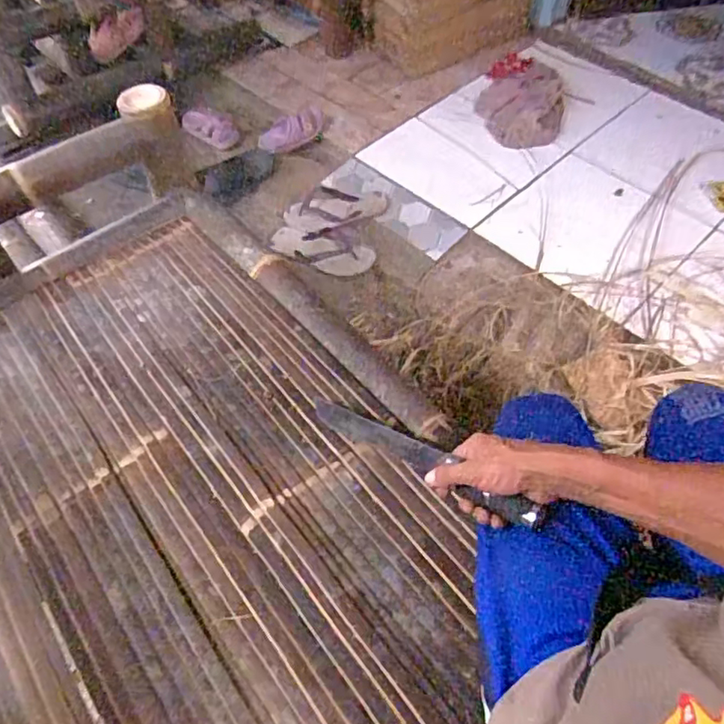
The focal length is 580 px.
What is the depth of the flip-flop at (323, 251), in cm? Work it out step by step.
Edges: (278, 229), (371, 268)
Real span across the line of sight ≈ 24.1 cm
Span in the image = √((371 − 278)² + (268 − 229)²) = 101 px
Depth = focal length × real span / span in the image = 580 × 24.1 / 101 = 138.4 cm
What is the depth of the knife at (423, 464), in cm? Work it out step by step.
Edges: (314, 402), (543, 519)
Real span across the line of sight ≈ 29.9 cm
Span in the image = √((543 − 314)² + (519 − 402)²) = 257 px
Depth = focal length × real span / span in the image = 580 × 29.9 / 257 = 67.5 cm
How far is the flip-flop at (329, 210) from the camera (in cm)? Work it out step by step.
Edges: (284, 221), (385, 194)
Real span across the line of sight ≈ 25.9 cm
Span in the image = √((385 − 284)² + (221 − 194)²) = 105 px
Depth = focal length × real span / span in the image = 580 × 25.9 / 105 = 143.1 cm
